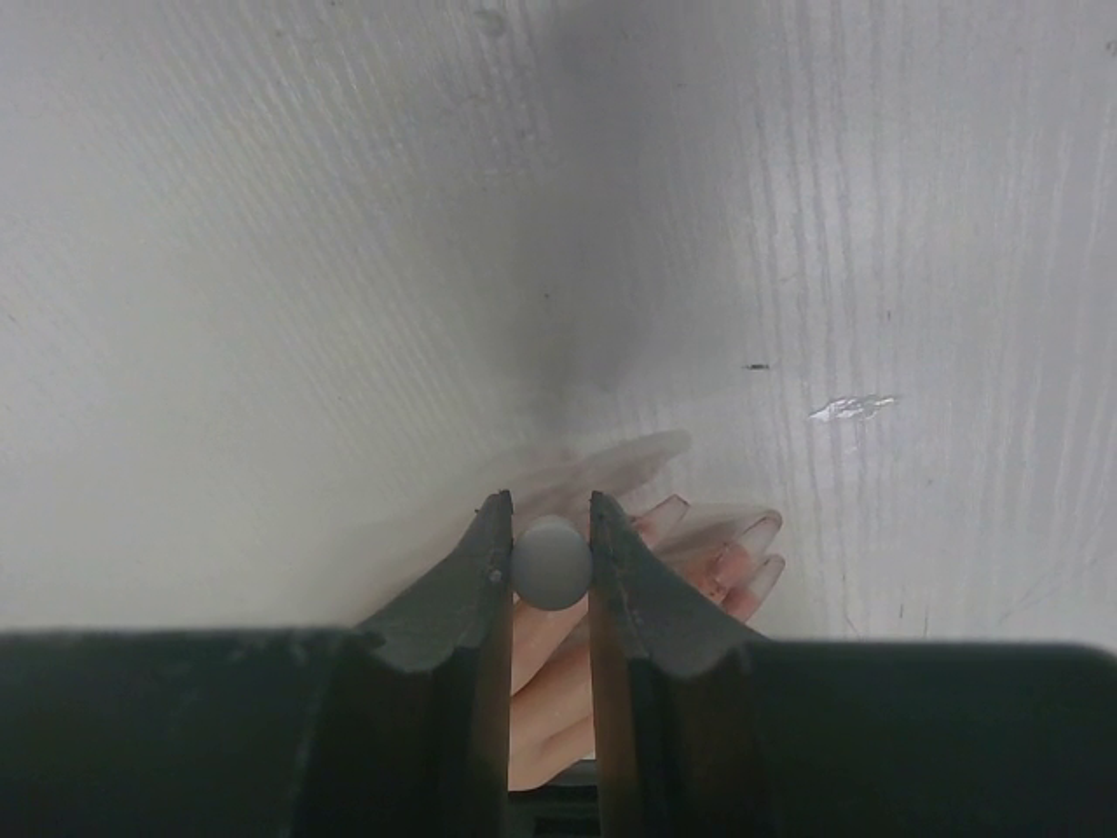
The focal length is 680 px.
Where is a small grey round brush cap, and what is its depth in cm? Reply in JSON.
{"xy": [552, 563], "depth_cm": 12.3}
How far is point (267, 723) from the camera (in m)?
0.032
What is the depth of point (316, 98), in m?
0.123
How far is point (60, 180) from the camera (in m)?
0.141
